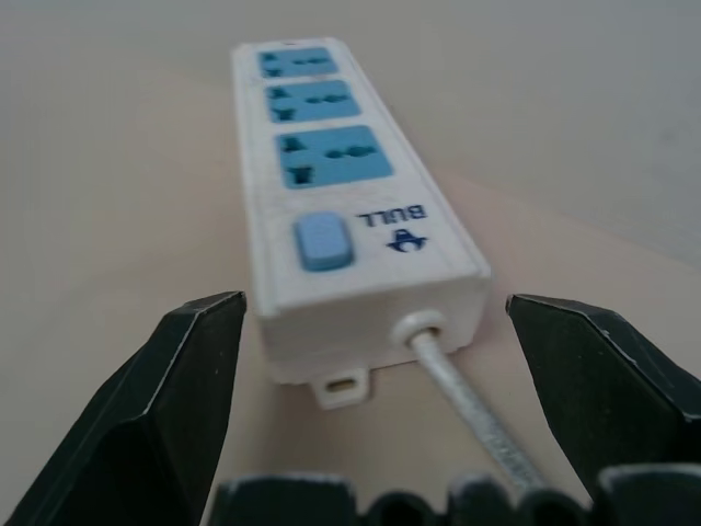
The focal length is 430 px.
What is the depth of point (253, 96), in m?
0.17
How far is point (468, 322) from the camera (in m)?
0.13
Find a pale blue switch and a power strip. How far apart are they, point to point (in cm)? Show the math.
Pale blue switch: at (324, 246), depth ≈ 11.1 cm
Power strip: at (366, 262), depth ≈ 11.3 cm
Offset in the image plane ≈ 1.2 cm
Depth offset = 11.3 − 11.1 = 0.2 cm
Straight-line distance = √(offset in the image plane² + depth offset²) = √(1.2² + 0.2²) = 1.2 cm
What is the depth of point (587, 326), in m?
0.07
